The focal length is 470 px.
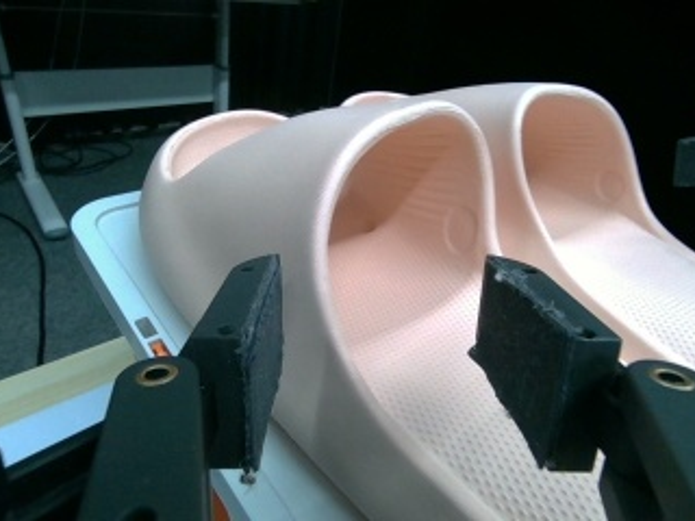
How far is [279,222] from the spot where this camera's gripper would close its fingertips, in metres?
0.033

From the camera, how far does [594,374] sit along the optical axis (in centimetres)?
7.0

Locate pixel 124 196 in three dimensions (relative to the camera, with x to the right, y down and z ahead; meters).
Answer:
(-0.105, -0.030, 0.221)

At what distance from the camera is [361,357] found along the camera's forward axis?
0.130m

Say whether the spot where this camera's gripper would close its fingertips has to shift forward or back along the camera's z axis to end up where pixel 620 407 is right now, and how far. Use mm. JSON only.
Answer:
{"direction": "back", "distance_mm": 47}

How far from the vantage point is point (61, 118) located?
1.895 metres

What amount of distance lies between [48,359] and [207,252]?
1229 mm

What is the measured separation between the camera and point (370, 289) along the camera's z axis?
0.167m

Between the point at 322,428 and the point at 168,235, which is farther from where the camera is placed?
the point at 168,235

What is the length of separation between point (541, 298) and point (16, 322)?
1439 mm

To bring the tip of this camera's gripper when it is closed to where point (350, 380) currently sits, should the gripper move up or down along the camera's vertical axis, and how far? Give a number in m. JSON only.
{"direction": "down", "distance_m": 0.021}

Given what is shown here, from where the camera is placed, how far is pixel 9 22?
1.538m

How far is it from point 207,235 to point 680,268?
0.611ft

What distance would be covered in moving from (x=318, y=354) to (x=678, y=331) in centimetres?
12.6

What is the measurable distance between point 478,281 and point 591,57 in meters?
1.133

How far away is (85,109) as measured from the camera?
1.684 metres

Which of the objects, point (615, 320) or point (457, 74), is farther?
point (457, 74)

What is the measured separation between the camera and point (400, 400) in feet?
0.386

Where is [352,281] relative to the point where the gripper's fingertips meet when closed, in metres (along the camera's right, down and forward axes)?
(-0.006, 0.000, 0.058)

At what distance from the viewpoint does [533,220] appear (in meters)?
0.181

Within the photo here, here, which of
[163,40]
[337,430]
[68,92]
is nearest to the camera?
[337,430]

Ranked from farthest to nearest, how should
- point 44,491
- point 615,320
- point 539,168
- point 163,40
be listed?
point 163,40, point 539,168, point 615,320, point 44,491

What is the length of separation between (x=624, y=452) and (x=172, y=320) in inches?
5.50

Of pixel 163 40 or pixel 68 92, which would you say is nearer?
pixel 68 92

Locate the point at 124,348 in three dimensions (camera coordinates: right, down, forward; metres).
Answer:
(-0.181, 0.072, 0.380)

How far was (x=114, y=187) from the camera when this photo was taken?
1.757 metres

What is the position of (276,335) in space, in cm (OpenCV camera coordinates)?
(-1.4, 1.5, 9.4)
